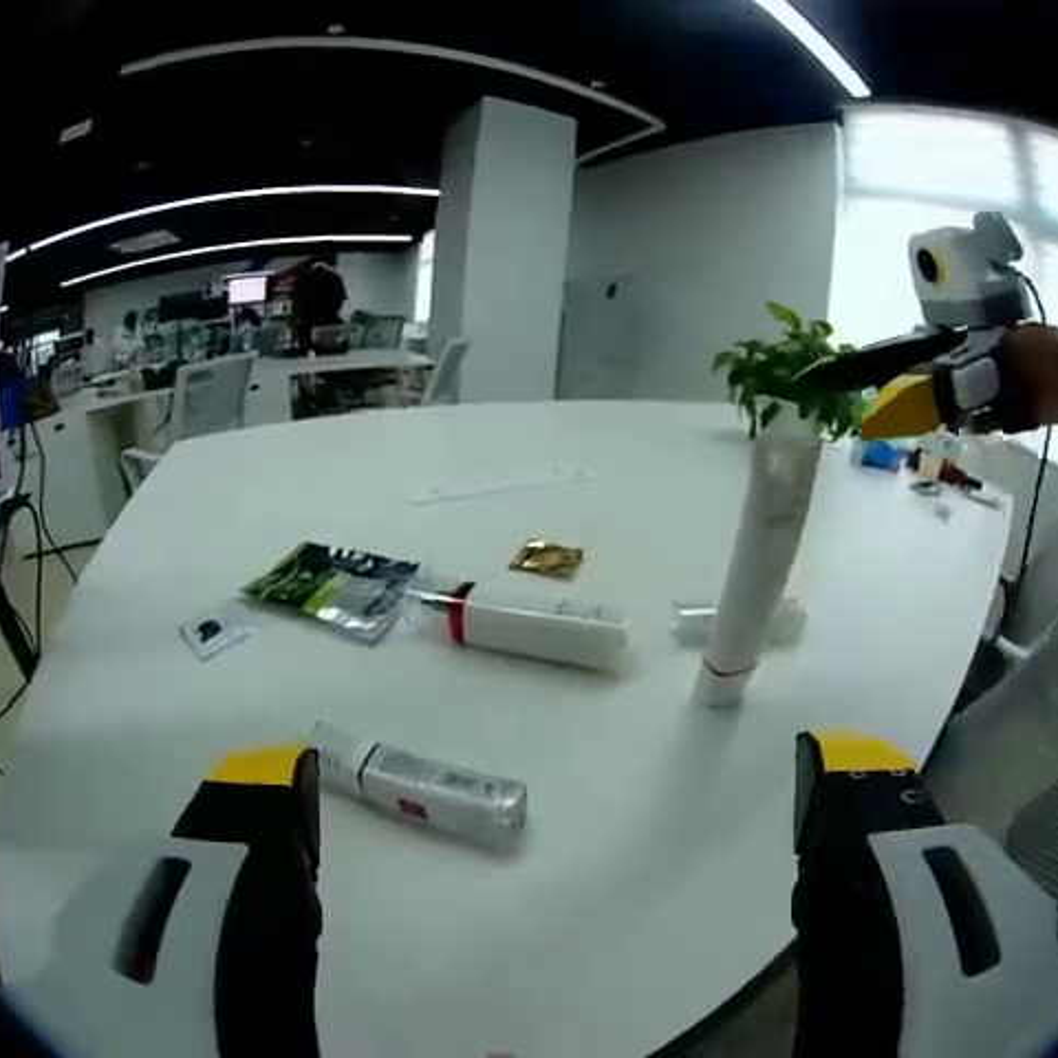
- Zoomed in at the top of this image and scrolling down, which of the potted plant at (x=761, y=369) or the green packet at (x=347, y=589) comes into view first?
- The potted plant
- Were the tall white tube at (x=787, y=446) swapped with the small labelled bottle at (x=576, y=633), would the tall white tube move toward the left side of the frame?
- Yes
- If you sort the green packet at (x=347, y=589) and the small labelled bottle at (x=576, y=633) by x ascending, which is at index 0, the green packet at (x=347, y=589) or the small labelled bottle at (x=576, y=633)?
- The green packet
- Which side of the image centre has room free of the potted plant, left or right?
- Left
- To move the view from the green packet at (x=347, y=589) over to the tall white tube, should the frame pan left or right?
- Right
- Which of the potted plant or the green packet at (x=347, y=589) would a wiper moving upward from the image's bottom border reach sooner?
- The green packet
